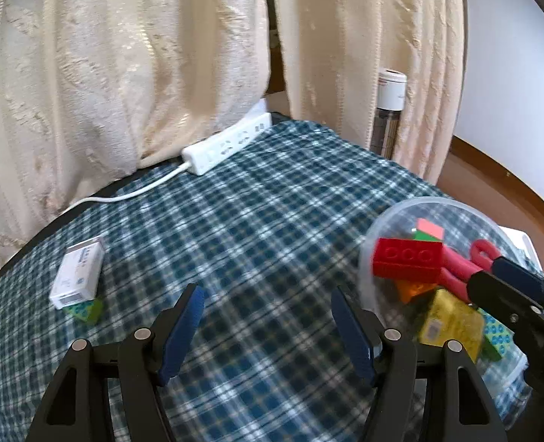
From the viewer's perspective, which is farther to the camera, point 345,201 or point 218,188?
point 218,188

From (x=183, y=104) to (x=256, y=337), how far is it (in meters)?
0.39

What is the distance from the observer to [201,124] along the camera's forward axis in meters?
0.33

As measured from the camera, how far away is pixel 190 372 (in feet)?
0.50

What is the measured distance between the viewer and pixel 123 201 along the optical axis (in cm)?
33.0

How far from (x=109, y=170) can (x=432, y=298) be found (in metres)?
0.47

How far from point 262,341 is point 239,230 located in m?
0.13

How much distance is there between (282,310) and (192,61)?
403 mm

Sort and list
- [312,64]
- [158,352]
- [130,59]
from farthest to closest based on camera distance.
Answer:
[312,64] → [130,59] → [158,352]

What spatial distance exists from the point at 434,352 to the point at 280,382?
0.12 meters

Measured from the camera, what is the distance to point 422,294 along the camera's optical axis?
0.17 m

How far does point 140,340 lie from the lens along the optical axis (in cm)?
6.6

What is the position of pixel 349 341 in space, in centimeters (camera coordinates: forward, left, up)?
(8.5, -3.3, -5.0)

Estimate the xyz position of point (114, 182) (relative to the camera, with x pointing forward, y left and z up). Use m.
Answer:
(0.359, 0.293, 0.074)

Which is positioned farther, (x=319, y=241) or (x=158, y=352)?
(x=319, y=241)

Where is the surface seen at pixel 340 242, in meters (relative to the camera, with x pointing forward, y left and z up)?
(0.235, -0.072, -0.022)

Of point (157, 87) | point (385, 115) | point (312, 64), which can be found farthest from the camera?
point (385, 115)

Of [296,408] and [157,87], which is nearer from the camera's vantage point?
[296,408]

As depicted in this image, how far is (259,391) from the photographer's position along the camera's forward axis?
0.14 metres

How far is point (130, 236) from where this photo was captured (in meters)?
0.27

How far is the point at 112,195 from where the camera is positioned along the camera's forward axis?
34.0 cm

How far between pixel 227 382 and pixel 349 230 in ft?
0.63

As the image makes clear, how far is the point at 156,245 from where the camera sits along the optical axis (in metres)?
0.26
